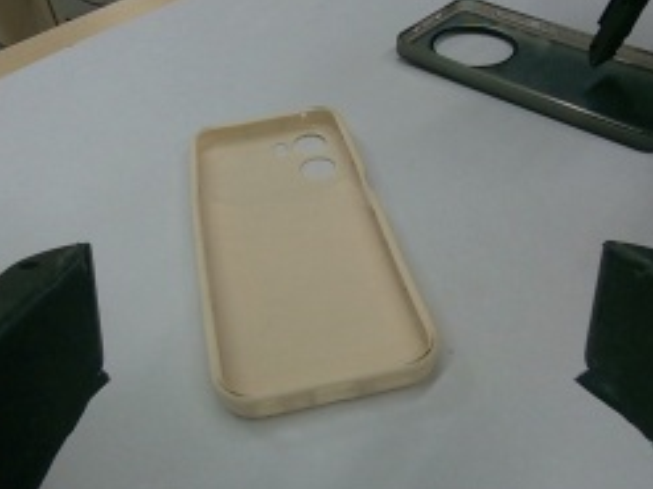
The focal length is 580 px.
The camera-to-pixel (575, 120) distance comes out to 12.1 inches.
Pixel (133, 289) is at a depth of 9.5 inches.
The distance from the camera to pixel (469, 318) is 8.8 inches.
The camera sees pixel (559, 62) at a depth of 13.6 inches.
